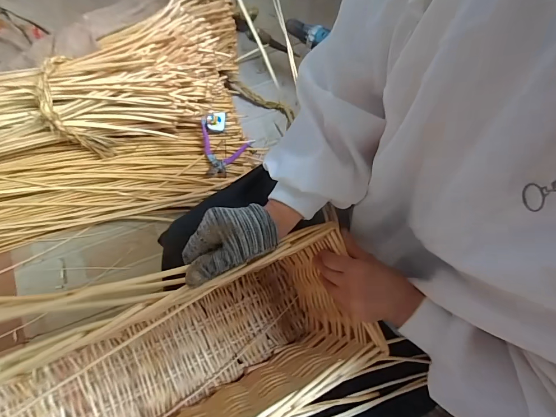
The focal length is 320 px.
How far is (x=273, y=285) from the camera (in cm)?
56.2

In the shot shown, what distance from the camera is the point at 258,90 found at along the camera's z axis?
100.0 centimetres

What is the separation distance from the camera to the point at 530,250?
227mm

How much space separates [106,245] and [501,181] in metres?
0.958

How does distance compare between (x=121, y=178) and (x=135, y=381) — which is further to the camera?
(x=121, y=178)

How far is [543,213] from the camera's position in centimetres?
21.4

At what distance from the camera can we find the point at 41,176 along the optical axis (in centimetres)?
91.6

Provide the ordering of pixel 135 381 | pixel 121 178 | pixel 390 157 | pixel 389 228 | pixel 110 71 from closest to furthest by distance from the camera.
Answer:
pixel 390 157 → pixel 389 228 → pixel 135 381 → pixel 110 71 → pixel 121 178

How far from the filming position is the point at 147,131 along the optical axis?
87.7cm

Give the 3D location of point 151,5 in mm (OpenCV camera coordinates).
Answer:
(-394, -633, 1017)

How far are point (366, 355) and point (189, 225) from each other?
0.281m

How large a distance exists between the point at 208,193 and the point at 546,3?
0.772 meters

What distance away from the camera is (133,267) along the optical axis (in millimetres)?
899

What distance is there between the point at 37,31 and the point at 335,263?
134.0cm

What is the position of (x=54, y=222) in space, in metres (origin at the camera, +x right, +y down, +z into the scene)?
(-0.622, 0.039, 0.908)

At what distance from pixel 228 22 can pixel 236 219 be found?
2.572ft

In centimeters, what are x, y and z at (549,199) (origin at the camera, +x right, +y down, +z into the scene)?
(18.4, -0.6, 20.7)

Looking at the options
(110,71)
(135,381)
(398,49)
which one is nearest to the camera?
(398,49)

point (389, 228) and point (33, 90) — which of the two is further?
point (33, 90)

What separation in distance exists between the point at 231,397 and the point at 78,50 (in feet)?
3.222

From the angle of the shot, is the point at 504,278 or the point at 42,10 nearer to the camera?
the point at 504,278

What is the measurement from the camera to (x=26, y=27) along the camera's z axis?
3.764 ft

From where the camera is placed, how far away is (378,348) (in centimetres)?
38.7
